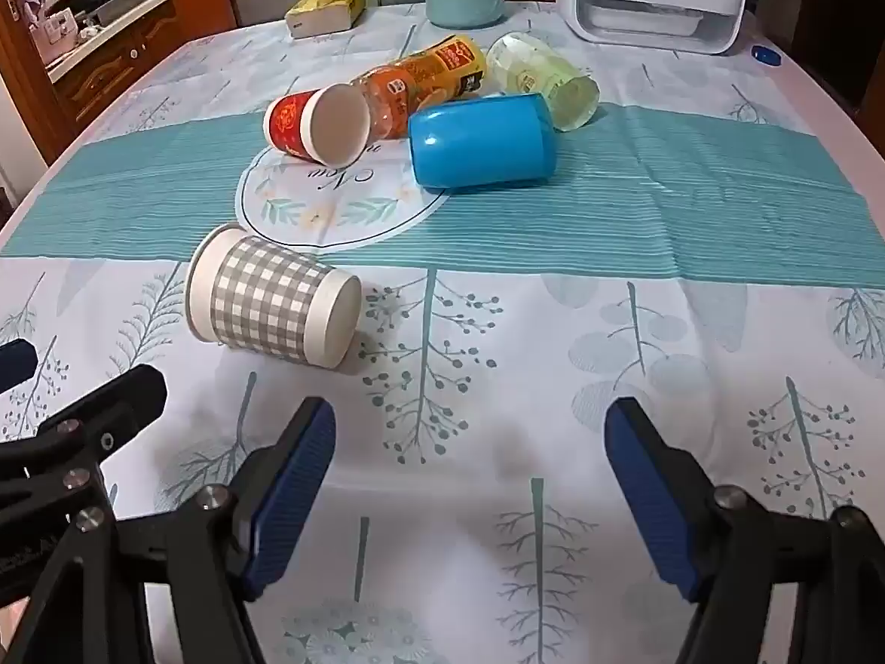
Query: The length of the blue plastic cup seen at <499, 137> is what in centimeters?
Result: Roughly 10.0 centimetres
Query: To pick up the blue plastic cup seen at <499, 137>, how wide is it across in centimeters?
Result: Roughly 6.2 centimetres
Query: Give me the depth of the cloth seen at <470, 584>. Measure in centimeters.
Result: Roughly 17.5 centimetres
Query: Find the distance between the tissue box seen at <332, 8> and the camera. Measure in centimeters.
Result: Roughly 57.8 centimetres
